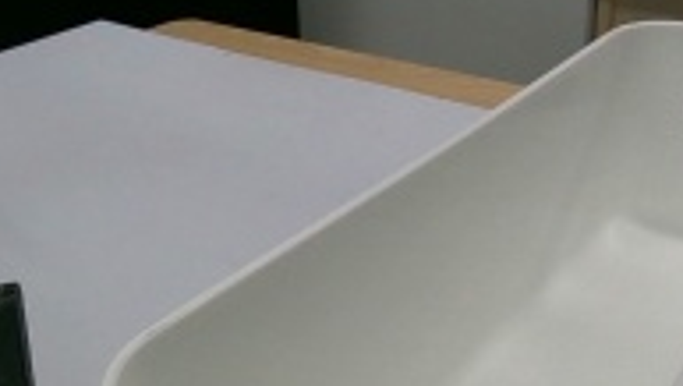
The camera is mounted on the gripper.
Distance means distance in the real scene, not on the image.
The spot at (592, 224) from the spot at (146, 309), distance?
0.198 m.
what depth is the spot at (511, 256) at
0.288 m.
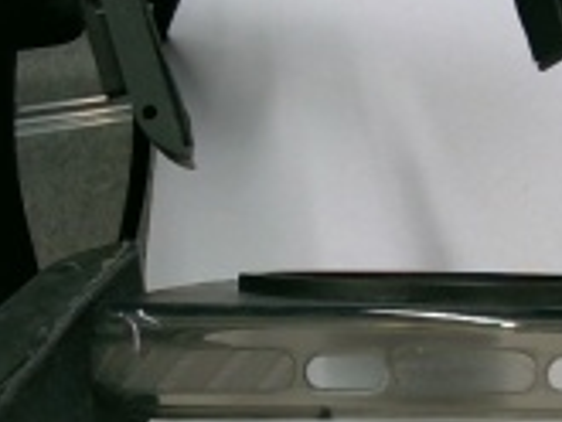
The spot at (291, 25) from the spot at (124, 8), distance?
0.241 m.
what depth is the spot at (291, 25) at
0.388 m.
